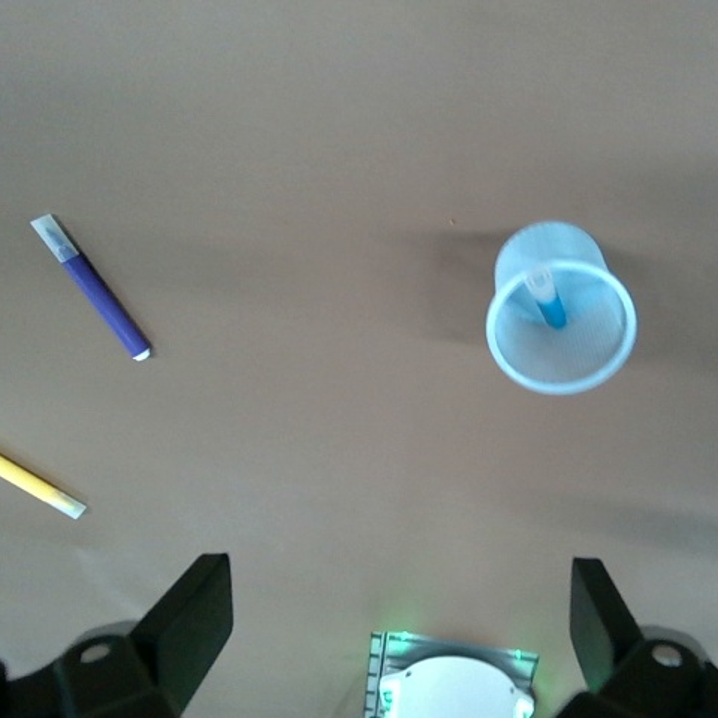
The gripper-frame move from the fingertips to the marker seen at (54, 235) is 11.5 in left, 4.9 in up and 12.0 in forward.
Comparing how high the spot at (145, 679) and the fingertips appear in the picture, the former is lower.
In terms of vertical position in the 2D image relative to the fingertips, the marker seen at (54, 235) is further up.
